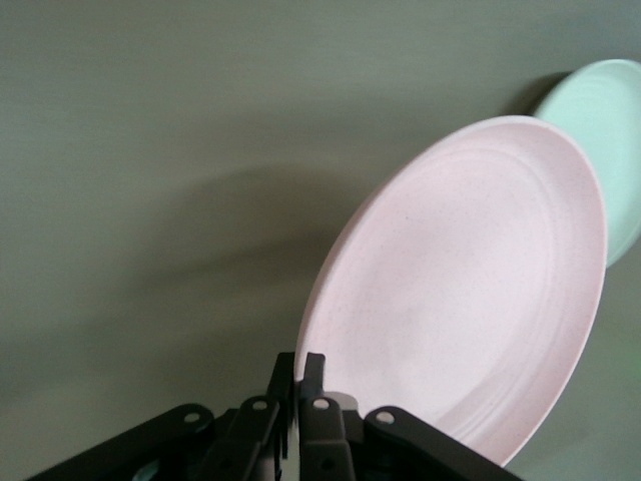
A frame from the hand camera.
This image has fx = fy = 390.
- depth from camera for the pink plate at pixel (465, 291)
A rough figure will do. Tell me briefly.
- The range from the camera to the pink plate at pixel (465, 291) is 20 cm.
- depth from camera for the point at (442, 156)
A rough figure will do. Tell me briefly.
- The range from the camera to the point at (442, 156) is 17 cm.
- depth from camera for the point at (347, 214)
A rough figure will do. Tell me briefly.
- The range from the camera to the point at (347, 214) is 30 cm.
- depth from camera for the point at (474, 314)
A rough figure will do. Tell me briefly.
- The range from the camera to the point at (474, 314) is 21 cm.
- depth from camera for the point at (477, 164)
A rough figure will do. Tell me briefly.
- The range from the camera to the point at (477, 164) is 18 cm.
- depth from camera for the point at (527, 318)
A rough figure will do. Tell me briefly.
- The range from the camera to the point at (527, 318) is 23 cm.
